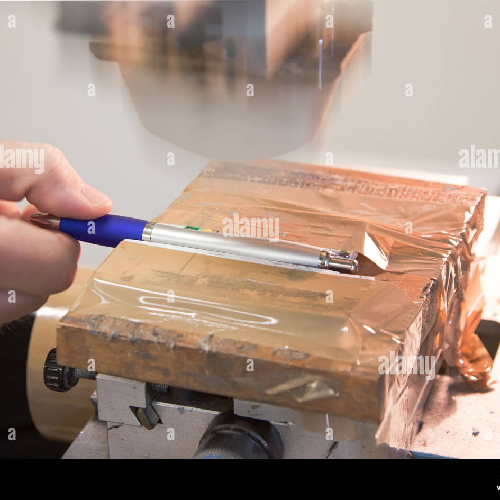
Tip to tip, the pen @ (196, 240) measures about 13.3 cm.
